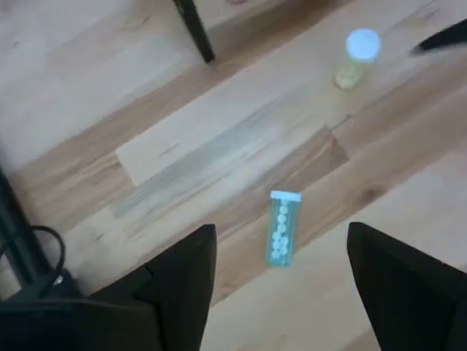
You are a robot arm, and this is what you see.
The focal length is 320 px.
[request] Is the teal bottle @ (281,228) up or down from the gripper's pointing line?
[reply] down
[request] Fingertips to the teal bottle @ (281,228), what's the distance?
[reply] 17.3 cm
